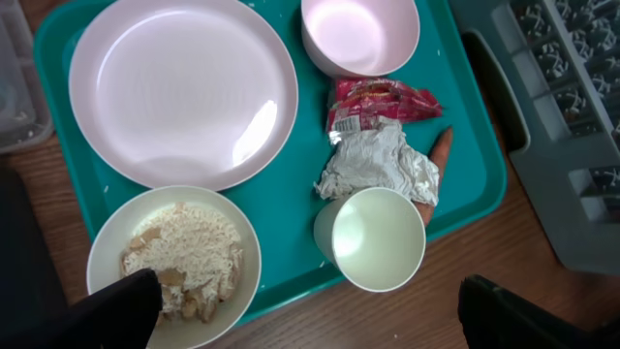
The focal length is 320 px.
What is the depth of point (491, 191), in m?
0.363
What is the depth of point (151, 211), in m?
0.257
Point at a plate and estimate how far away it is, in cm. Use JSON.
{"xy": [184, 79], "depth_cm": 28.6}
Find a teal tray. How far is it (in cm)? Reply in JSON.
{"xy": [276, 193], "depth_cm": 30.2}
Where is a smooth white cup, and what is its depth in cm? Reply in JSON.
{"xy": [369, 226], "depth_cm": 29.7}
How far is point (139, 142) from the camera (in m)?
0.270
